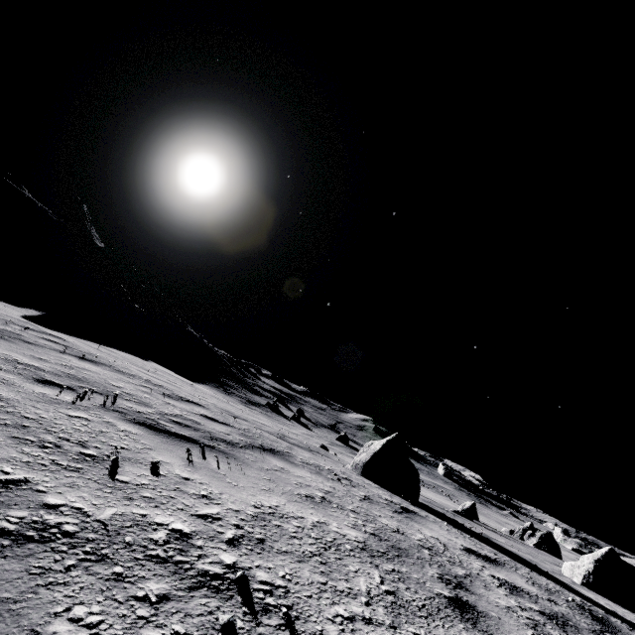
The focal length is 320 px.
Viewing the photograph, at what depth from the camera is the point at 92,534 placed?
4.23 ft

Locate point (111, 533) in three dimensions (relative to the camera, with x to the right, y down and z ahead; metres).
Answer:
(-0.87, 0.91, 1.34)

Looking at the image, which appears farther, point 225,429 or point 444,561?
point 225,429

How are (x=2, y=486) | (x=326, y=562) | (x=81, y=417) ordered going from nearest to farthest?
(x=2, y=486), (x=326, y=562), (x=81, y=417)

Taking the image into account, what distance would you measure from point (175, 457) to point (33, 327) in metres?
7.19

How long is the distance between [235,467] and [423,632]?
1989 mm

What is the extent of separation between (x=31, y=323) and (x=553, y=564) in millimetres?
14246

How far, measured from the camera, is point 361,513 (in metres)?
3.31

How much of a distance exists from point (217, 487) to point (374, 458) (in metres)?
5.66

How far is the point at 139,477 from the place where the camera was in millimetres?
1945

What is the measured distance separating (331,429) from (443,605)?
54.6 metres

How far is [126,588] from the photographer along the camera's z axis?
1088mm

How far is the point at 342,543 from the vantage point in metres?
2.25

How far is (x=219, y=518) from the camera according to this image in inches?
72.4

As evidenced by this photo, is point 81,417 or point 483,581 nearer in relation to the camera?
point 81,417

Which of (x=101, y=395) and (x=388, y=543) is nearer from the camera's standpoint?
(x=388, y=543)

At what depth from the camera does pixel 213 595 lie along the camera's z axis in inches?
47.7

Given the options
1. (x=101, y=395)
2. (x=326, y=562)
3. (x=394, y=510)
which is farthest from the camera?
(x=394, y=510)

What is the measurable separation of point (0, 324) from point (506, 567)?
9067 millimetres

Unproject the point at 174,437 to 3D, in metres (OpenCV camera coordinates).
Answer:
(-1.47, 1.22, 3.25)

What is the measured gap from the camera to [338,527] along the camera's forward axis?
8.38 feet

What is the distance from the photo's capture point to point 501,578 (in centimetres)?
321

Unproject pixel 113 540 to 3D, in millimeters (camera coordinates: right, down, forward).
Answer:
(-837, 914, 1303)
